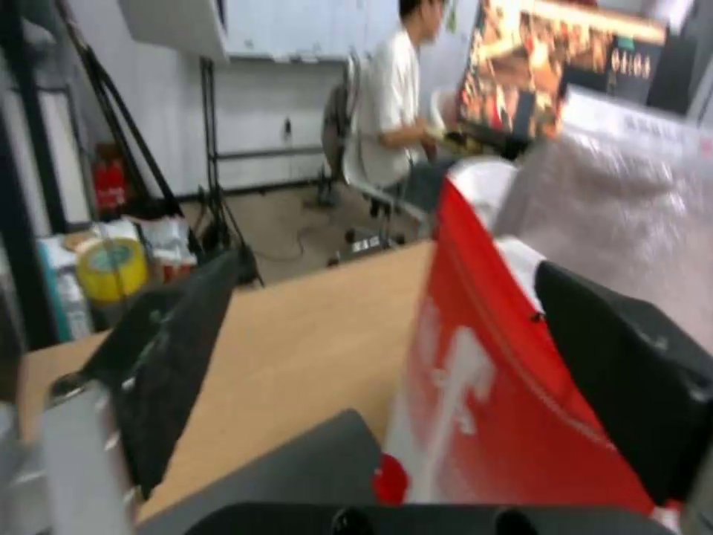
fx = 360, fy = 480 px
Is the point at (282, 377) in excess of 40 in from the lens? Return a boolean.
False
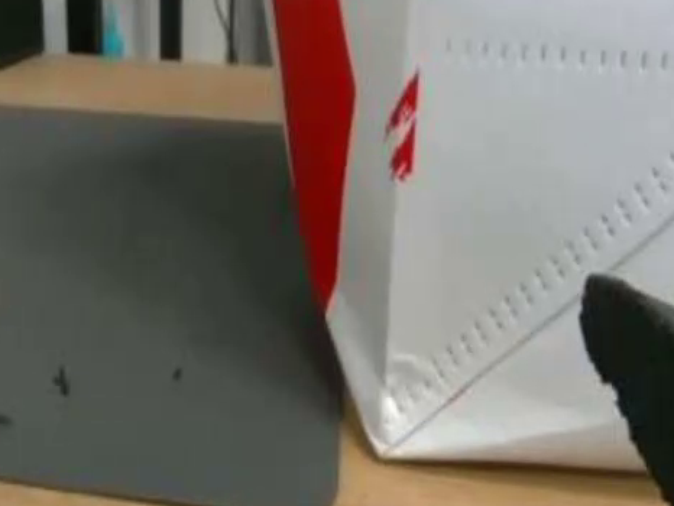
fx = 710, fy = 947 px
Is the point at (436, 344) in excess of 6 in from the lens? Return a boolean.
True
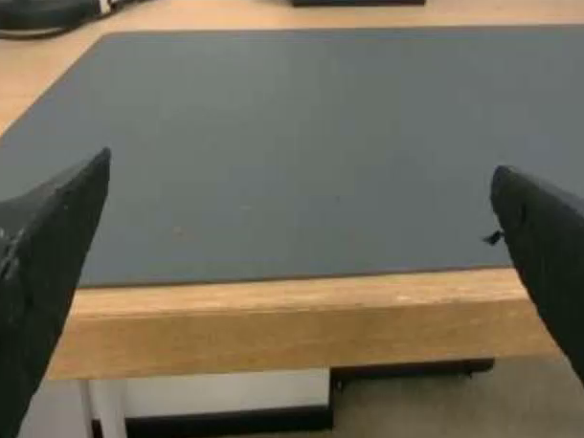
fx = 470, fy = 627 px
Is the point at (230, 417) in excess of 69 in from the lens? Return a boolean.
False
